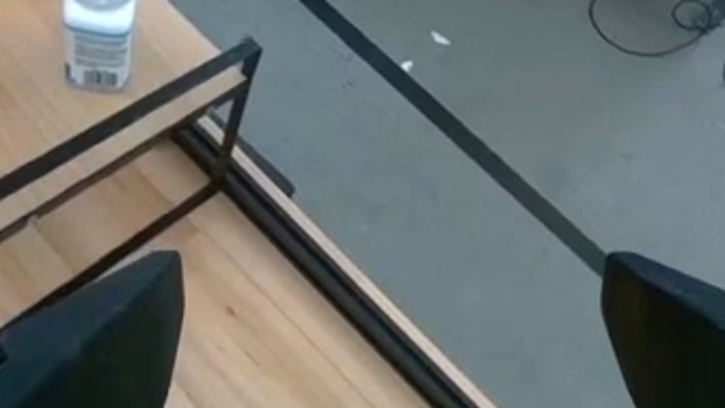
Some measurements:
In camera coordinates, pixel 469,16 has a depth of two hundred fourteen centimetres.
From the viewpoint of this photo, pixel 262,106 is one hundred seventy-one centimetres away.
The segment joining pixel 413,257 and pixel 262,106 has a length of fifty-two centimetres.
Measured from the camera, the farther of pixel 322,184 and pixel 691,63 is pixel 691,63.
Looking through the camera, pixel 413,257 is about one hundred sixty-four centimetres away.
